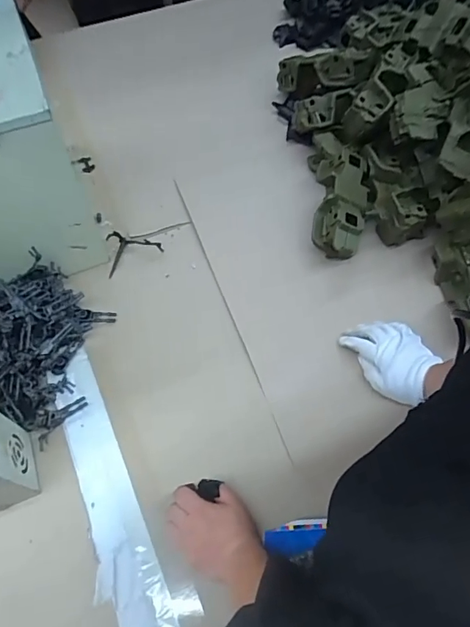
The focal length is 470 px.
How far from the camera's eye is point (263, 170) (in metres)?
0.91

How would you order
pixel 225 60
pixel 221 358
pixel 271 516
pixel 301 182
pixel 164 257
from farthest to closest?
pixel 225 60 → pixel 301 182 → pixel 164 257 → pixel 221 358 → pixel 271 516

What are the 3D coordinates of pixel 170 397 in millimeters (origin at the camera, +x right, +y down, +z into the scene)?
(-92, 120, 661)

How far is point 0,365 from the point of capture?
1.966 ft

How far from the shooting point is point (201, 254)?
2.473 feet

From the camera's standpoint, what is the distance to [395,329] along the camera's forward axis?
64.5 cm

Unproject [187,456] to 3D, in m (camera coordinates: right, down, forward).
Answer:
(-0.063, 0.191, 0.614)

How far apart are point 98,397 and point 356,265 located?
1.424ft

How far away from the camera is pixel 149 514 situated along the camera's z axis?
569 millimetres

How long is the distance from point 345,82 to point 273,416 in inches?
22.12

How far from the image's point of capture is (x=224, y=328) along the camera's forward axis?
2.313 ft

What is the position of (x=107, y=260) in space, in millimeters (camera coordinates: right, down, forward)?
(-205, -83, 753)

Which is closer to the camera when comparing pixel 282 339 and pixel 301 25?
pixel 282 339

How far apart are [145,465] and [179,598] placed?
0.525 feet

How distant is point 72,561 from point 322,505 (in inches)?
12.32

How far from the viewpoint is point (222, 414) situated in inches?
25.40

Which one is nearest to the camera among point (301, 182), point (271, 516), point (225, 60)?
point (271, 516)

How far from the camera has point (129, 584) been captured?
532 mm

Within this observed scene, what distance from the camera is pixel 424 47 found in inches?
27.98

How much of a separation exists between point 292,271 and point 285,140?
0.28m

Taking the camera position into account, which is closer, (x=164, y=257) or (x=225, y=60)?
(x=164, y=257)

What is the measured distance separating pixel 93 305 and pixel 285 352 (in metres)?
0.30

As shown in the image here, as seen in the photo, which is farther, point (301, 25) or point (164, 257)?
point (301, 25)
